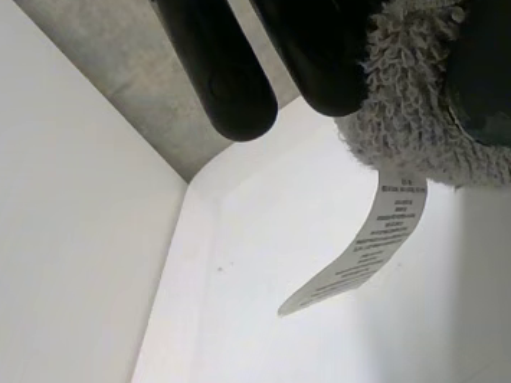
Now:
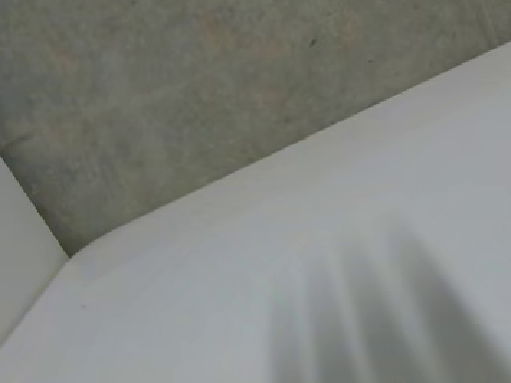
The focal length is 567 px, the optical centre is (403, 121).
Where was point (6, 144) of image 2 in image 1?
[112, 93]
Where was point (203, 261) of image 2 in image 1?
[319, 161]
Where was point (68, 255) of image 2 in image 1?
[186, 181]
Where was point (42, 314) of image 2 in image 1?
[189, 227]
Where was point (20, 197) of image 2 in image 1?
[137, 137]
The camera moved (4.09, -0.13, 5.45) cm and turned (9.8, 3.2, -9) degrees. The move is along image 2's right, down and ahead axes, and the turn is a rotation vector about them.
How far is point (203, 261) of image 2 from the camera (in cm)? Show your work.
Same point in image 1: (319, 161)
Lens distortion: small
With the camera's turn undone = (319, 161) rotated by (-9.8, -3.2, 9) degrees = (271, 244)
Shift in x = 271 − 203 = 68 px
Pixels from centre = 271 − 403 = -132 px
Depth = (focal length × move right − pixels from centre × move ahead) ÷ shift = (567 × 4.09 − (-132) × 5.45) ÷ 68 = (2319.03 − (-719.4)) ÷ 68 = 3038.43 ÷ 68 = 44.7 cm
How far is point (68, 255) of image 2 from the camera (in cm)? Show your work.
Same point in image 1: (186, 181)
Lens distortion: small
With the camera's turn undone = (186, 181) rotated by (-9.8, -3.2, 9) degrees = (127, 244)
Shift in x = 127 − 68 = 59 px
Pixels from centre = 127 − 403 = -276 px
Depth = (focal length × move right − pixels from centre × move ahead) ÷ shift = (567 × 4.09 − (-276) × 5.45) ÷ 59 = (2319.03 − (-1504.2)) ÷ 59 = 3823.23 ÷ 59 = 64.8 cm
